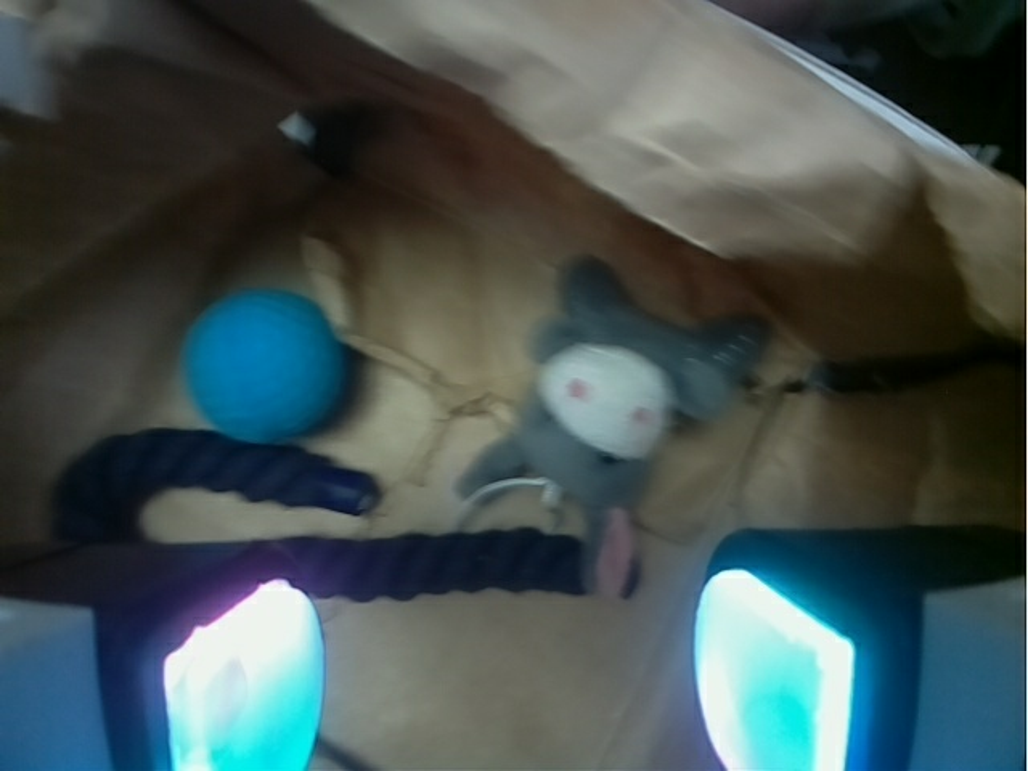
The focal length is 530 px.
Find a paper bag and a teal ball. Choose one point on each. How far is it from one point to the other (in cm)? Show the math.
Paper bag: pixel (723, 129), depth ≈ 6.4 cm
Teal ball: pixel (261, 365), depth ≈ 13.3 cm
Difference across the image ≈ 9.0 cm
Depth difference = 13.3 − 6.4 = 6.9 cm
Total distance = √(difference across the image² + depth difference²) = √(9.0² + 6.9²) = 11.3 cm
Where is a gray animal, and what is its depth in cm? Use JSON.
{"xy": [619, 402], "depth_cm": 11.8}
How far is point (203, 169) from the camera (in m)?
0.112
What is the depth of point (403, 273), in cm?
16.0
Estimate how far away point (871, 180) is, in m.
0.062
